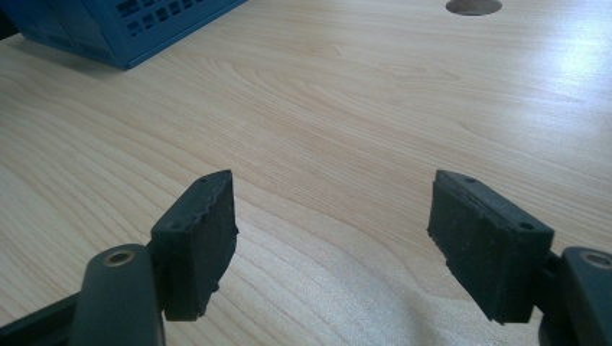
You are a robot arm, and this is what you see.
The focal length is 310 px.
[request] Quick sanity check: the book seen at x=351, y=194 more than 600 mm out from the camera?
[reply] Book not found
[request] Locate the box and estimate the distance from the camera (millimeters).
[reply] x=114, y=28, 292 mm
